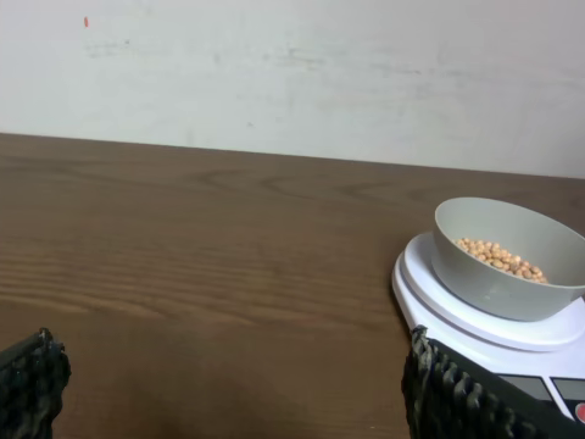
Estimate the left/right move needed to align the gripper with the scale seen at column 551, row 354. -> Looks like 22.8 cm to the right.
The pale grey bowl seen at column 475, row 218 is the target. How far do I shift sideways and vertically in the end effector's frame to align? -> The alignment correction needed for the pale grey bowl seen at column 475, row 218 in the gripper frame is 21.5 cm to the right and 8.4 cm down.
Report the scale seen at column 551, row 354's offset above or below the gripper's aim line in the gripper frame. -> The up/down offset of the scale seen at column 551, row 354 from the tool axis, in the tool frame, is 14.2 cm down.
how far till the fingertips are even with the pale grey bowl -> I'd say 25.1 cm.
